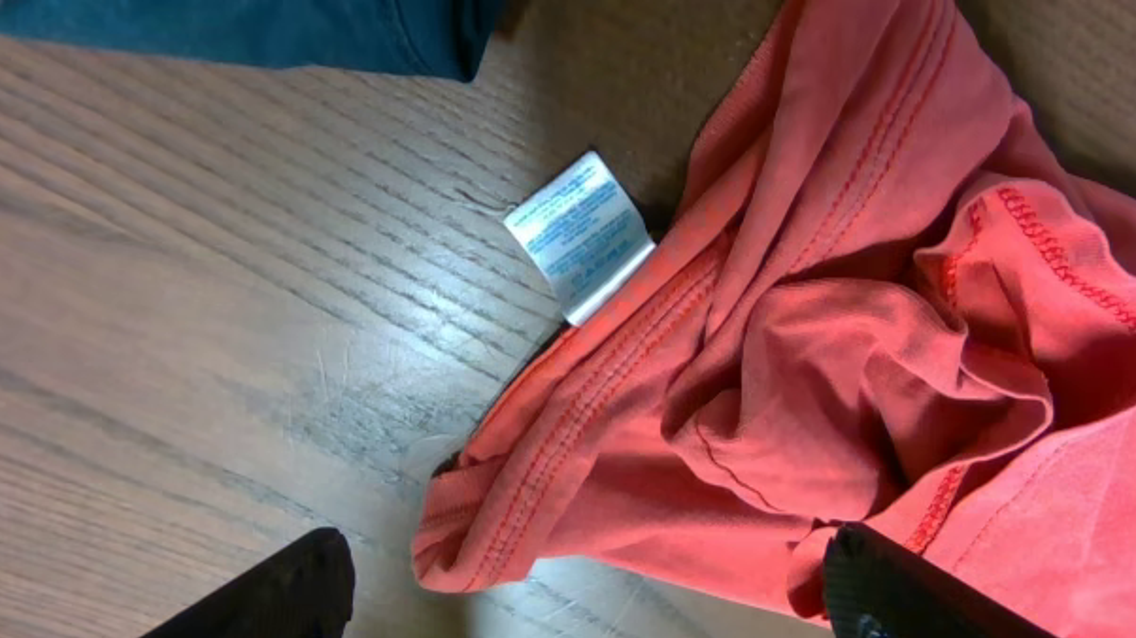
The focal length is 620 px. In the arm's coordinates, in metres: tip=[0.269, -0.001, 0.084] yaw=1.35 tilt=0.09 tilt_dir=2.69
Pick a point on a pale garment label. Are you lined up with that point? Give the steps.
Pale garment label: at (578, 229)
Where the gripper would land: (581, 358)
Gap right in the picture: about -0.001 m
Gap up in the picture: about 0.033 m
Picture right, in the arm's axes = (cos(yaw), sin(yaw)) = (cos(1.35), sin(1.35)) = (0.219, 0.976)
Picture up, in the arm's axes = (-sin(yaw), cos(yaw)) = (-0.976, 0.219)
Move = gap right * picture right + gap up * picture up = -0.001 * (0.219, 0.976) + 0.033 * (-0.976, 0.219) = (-0.032, 0.006) m
Goal = tip + move = (0.269, -0.001) + (-0.032, 0.006) = (0.237, 0.005) m
Length of the move = sqrt((-0.032)^2 + 0.006^2) = 0.033 m
Lined up (within 0.02 m)? 0.033 >= 0.02, so no
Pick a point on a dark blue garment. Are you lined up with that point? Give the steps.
Dark blue garment: at (389, 36)
Where the gripper would land: (581, 358)
Gap right in the picture: about -0.039 m
Gap up in the picture: about 0.078 m
Picture right, in the arm's axes = (cos(yaw), sin(yaw)) = (cos(1.35), sin(1.35)) = (0.219, 0.976)
Picture up, in the arm's axes = (-sin(yaw), cos(yaw)) = (-0.976, 0.219)
Move = gap right * picture right + gap up * picture up = -0.039 * (0.219, 0.976) + 0.078 * (-0.976, 0.219) = (-0.085, -0.021) m
Goal = tip + move = (0.269, -0.001) + (-0.085, -0.021) = (0.184, -0.022) m
Length of the move = sqrt((-0.085)^2 + (-0.021)^2) = 0.088 m
Lined up (within 0.02 m)? 0.088 >= 0.02, so no
